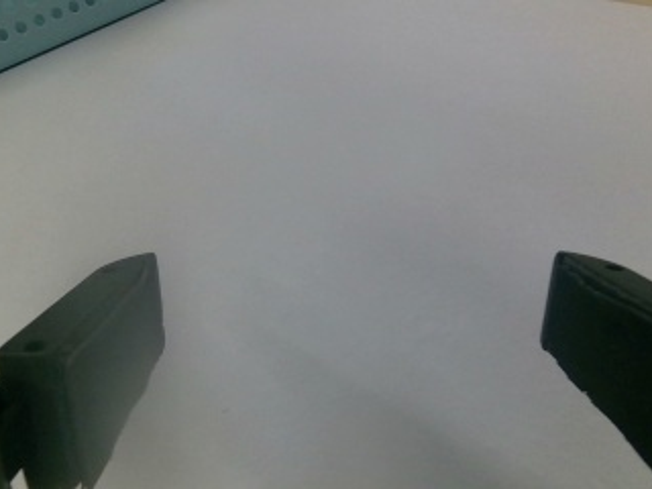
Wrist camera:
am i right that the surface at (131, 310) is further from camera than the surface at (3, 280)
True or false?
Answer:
False
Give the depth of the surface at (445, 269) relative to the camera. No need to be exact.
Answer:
Roughly 18 cm
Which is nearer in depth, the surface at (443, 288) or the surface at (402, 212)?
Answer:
The surface at (443, 288)
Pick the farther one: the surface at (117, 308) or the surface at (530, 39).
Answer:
The surface at (530, 39)
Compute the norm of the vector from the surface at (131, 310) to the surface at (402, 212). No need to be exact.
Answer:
Roughly 14 cm
